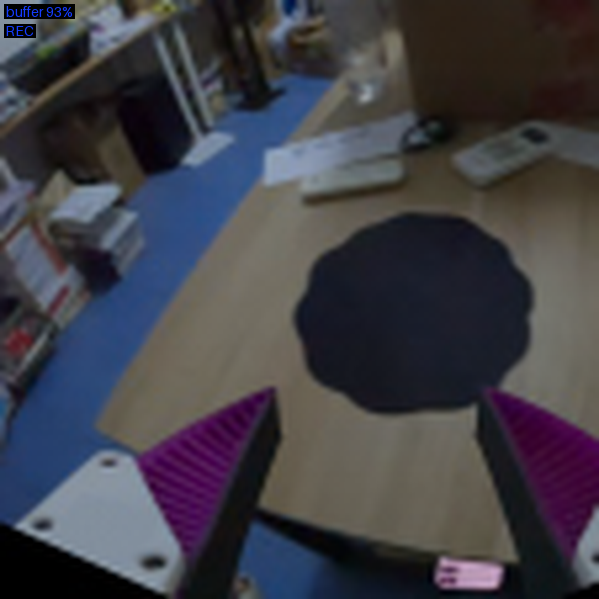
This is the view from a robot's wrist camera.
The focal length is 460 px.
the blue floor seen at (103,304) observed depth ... 5.4 feet
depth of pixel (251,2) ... 8.3 feet
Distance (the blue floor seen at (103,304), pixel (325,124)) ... 4.2 feet
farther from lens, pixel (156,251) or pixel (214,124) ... Pixel (214,124)
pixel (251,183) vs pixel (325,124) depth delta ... 4.2 feet
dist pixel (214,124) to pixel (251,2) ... 3.0 feet
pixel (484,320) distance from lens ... 1.2 feet
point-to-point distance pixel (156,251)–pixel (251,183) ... 1.7 feet
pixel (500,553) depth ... 0.8 feet
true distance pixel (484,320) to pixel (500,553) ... 0.6 feet
